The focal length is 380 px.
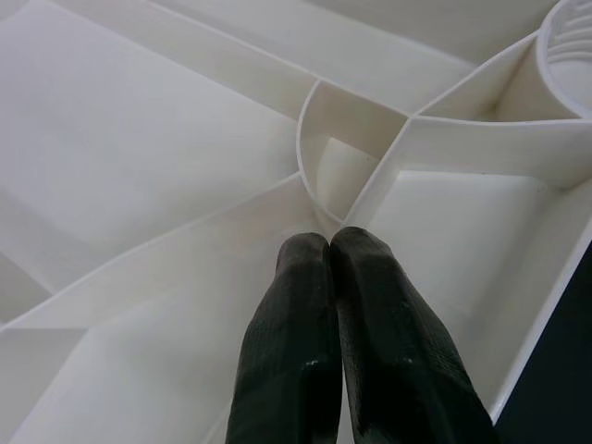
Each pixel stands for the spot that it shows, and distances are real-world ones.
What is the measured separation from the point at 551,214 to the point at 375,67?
0.094 m

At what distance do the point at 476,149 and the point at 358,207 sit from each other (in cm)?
4.7

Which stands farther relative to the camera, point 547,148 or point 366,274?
point 547,148

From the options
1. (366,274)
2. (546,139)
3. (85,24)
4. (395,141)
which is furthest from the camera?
(85,24)

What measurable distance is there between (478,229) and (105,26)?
0.694ft

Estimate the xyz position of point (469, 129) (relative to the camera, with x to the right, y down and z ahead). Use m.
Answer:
(0.049, -0.027, 0.109)

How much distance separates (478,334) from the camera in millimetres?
103

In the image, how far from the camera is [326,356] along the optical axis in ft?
0.206

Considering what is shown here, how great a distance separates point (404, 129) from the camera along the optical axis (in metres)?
0.135

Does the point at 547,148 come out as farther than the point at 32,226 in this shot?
No

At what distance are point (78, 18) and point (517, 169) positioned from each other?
23.5 centimetres

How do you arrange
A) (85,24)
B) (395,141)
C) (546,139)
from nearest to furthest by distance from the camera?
(546,139), (395,141), (85,24)

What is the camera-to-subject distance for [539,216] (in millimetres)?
119

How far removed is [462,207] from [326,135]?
0.059 m

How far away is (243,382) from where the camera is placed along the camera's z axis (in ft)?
0.210

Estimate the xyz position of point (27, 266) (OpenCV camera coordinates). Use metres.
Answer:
(-0.107, 0.017, 0.146)

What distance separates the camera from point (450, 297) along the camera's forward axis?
134 mm

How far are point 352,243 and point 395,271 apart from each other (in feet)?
0.059

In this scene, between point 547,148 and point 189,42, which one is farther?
point 189,42

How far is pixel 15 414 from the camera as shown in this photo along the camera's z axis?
121 millimetres

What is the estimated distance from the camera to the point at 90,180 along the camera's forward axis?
0.162 meters

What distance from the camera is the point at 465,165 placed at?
0.424 ft

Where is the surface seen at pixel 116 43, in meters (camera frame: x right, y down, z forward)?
(-0.098, -0.095, 0.198)
